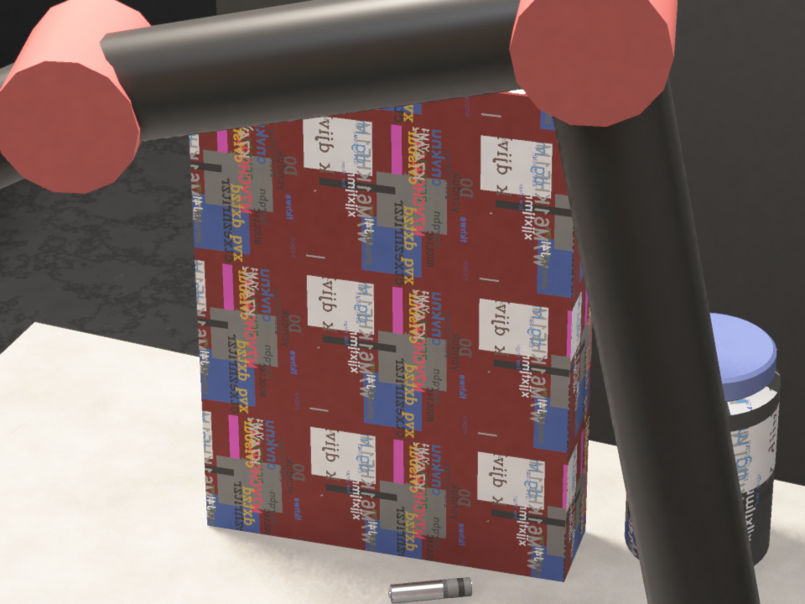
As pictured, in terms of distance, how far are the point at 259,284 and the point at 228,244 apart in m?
0.028

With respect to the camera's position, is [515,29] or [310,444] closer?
[515,29]

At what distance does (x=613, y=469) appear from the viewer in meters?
1.665

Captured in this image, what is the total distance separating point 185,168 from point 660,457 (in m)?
2.664

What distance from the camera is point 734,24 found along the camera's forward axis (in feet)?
6.115

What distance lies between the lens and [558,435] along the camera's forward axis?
4.988 ft

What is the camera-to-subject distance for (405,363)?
152.5cm

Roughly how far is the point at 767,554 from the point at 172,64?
25.58 inches

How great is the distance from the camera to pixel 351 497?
157.7cm

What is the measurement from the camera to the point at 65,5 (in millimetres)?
1107

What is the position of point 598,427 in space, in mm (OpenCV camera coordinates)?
(141, 90, 2053)

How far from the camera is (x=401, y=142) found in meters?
1.461

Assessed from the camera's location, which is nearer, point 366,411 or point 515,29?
point 515,29

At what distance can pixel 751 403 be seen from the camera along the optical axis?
1.513m

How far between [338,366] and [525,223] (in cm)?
14.4

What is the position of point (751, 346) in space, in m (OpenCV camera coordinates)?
(0.187, 0.024, 1.530)

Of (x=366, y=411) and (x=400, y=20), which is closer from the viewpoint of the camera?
(x=400, y=20)

